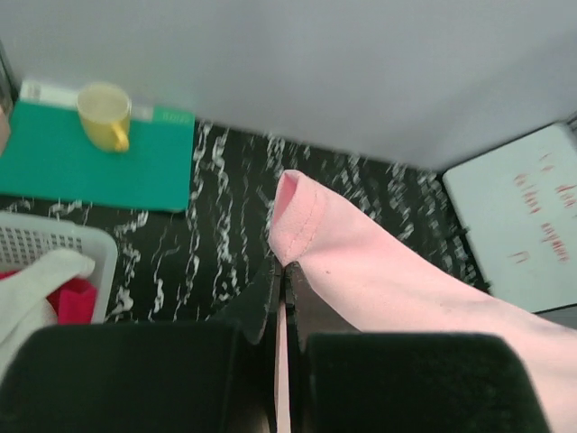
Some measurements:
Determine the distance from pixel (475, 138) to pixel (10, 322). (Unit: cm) Around 99.3 centimetres.
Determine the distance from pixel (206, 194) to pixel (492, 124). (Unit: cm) Around 70.3 centimetres.
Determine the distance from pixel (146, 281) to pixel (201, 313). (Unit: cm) Around 10.5 centimetres.
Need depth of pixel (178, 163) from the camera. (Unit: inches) Around 27.3 inches.
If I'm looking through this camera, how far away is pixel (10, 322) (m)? Around 0.394 metres.
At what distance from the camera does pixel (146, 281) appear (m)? Around 0.579 metres.
